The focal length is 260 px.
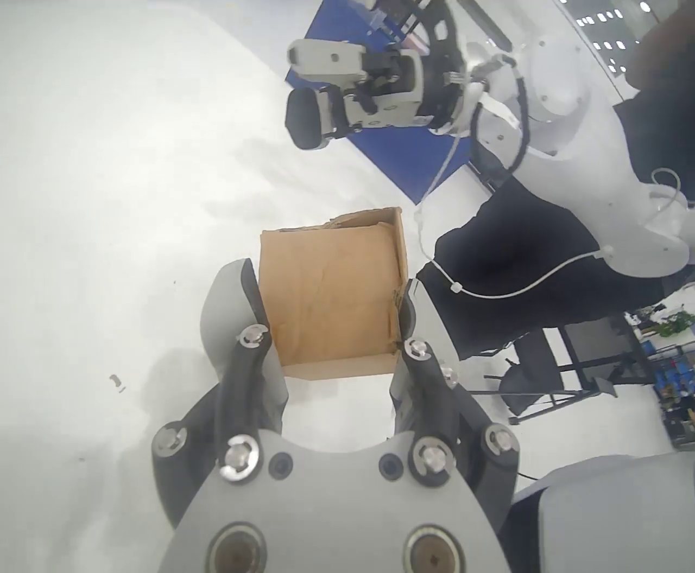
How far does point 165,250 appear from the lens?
204 millimetres

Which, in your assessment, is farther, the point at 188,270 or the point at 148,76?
the point at 148,76

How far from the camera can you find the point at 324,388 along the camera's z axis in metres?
0.229

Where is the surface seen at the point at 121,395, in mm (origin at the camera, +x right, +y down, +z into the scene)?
(-130, 66, 149)

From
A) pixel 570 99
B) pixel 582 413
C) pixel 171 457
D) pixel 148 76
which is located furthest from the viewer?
pixel 582 413

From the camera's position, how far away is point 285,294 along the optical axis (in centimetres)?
11.8

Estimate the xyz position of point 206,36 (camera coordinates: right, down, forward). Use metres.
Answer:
(-0.214, -0.407, 0.390)

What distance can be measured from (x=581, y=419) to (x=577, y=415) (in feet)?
0.225

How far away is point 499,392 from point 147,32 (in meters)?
1.902

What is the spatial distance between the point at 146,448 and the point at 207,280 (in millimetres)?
122

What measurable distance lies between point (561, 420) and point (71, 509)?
2.778 meters

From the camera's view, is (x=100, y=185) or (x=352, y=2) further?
(x=352, y=2)

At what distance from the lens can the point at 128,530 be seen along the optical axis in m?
0.122

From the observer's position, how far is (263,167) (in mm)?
319

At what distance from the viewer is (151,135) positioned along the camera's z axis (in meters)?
0.247

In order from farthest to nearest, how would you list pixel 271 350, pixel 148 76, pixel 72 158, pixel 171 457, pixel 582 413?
pixel 582 413, pixel 148 76, pixel 72 158, pixel 271 350, pixel 171 457

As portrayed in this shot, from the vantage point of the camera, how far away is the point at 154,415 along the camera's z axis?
153mm

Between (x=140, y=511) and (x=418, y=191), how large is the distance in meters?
0.602

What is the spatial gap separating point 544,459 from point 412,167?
2101 millimetres

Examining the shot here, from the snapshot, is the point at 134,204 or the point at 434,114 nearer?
the point at 134,204

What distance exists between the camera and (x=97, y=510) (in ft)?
0.391

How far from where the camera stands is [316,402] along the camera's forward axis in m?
0.218

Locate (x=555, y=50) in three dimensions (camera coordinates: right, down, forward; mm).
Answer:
(192, -209, 203)
